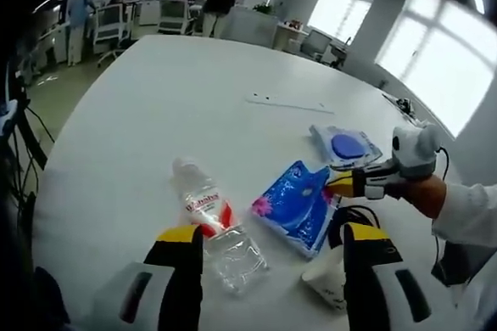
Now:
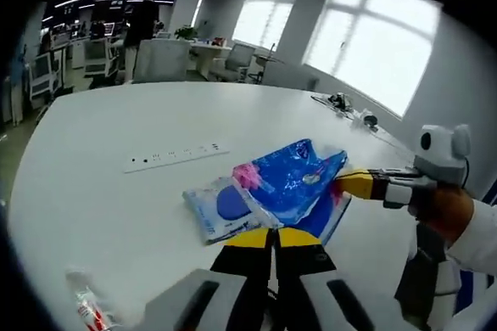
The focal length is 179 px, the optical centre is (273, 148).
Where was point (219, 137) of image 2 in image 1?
[322, 100]
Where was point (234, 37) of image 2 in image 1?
[310, 24]
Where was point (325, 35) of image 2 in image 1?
[399, 40]
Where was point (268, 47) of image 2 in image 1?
[343, 40]
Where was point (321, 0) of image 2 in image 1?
[398, 5]
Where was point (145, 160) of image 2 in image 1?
[267, 98]
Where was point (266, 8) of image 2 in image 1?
[344, 1]
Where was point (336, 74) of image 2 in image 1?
[404, 80]
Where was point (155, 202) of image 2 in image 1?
[282, 129]
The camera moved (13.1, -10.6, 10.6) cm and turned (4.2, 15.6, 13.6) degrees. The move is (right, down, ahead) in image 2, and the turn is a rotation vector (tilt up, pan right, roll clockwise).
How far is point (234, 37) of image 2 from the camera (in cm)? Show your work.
In image 1: (310, 24)
Lens distortion: too large to triangulate
Depth ≈ 371.9 cm
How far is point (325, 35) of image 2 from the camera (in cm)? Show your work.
In image 1: (399, 40)
Lens distortion: too large to triangulate
Depth ≈ 222.9 cm
